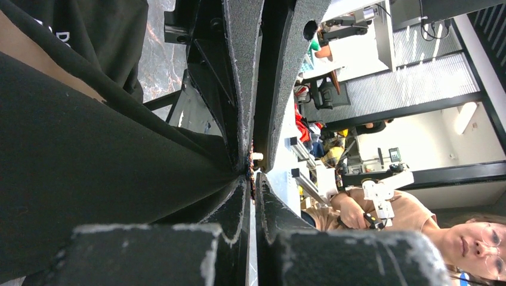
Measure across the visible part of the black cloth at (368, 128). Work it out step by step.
True size ≈ 47.7 cm
Opposite edges: (357, 131), (385, 125)
Apparent size = √((385 - 357)² + (131 - 125)²) = 29 px
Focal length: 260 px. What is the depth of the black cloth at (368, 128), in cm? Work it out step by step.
Distance from the camera = focal length × true size / apparent size = 260 × 47.7 / 29 = 427.7 cm
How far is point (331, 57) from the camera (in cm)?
151.5
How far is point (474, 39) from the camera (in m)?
3.60
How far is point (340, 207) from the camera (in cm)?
104.8
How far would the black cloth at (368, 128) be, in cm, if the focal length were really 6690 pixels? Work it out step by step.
Distance from the camera = focal length × true size / apparent size = 6690 × 47.7 / 29 = 11003.9 cm
